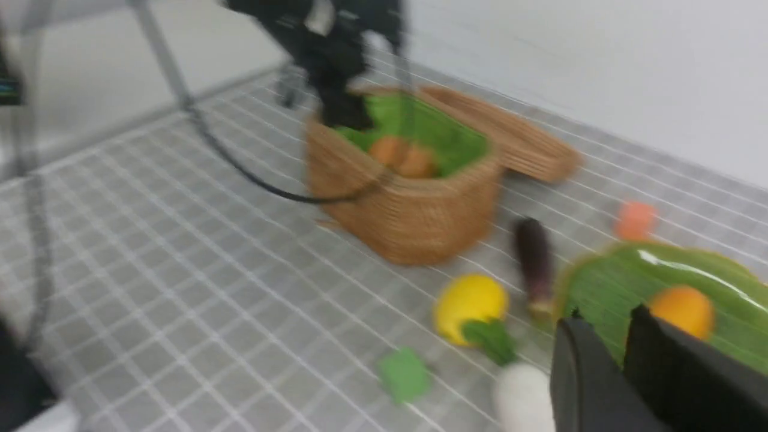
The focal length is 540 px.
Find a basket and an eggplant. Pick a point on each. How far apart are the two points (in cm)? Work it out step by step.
Basket: pixel (537, 155), depth ≈ 69.7 cm
Eggplant: pixel (531, 242), depth ≈ 64.8 cm
Gap across the image ≈ 11.2 cm
Depth gap = 69.7 - 64.8 = 4.9 cm
Distance = sqrt(gap across the image^2 + depth gap^2) = sqrt(11.2^2 + 4.9^2) = 12.2 cm
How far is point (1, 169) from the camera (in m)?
0.84
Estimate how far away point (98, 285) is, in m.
0.66
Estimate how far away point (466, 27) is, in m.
0.99
